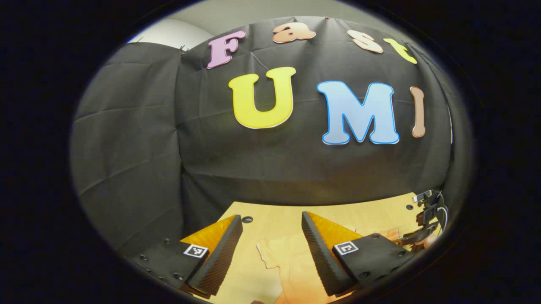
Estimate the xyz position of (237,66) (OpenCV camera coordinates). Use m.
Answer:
(-0.209, -0.658, 0.682)

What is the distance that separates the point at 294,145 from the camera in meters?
0.64

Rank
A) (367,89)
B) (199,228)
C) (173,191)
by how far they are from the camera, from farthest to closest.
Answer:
(199,228) → (173,191) → (367,89)

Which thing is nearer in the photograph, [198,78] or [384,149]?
[384,149]

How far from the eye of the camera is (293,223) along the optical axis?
0.55 m

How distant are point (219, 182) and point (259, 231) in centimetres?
42.5

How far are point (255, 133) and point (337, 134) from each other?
41.0 centimetres

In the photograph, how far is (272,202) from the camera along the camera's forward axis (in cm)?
72.5

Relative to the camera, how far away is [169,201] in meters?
0.70

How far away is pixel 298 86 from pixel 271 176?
540 mm

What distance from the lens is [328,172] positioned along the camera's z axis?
60.9 cm

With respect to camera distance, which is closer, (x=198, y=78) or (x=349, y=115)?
(x=349, y=115)

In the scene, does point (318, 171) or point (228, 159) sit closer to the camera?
point (318, 171)

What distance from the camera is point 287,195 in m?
0.69

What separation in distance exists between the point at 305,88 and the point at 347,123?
28.4cm

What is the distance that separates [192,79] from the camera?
2.532 ft

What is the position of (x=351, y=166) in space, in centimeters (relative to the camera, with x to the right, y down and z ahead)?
(40.1, 6.7, 57.3)

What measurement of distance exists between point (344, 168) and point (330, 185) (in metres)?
0.12

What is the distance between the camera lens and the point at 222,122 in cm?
73.1

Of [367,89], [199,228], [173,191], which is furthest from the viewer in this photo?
[199,228]

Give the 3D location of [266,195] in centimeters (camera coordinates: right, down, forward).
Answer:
(-1.6, 25.8, 72.0)

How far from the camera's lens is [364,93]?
0.49 metres

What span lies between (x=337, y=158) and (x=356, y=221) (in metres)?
0.36
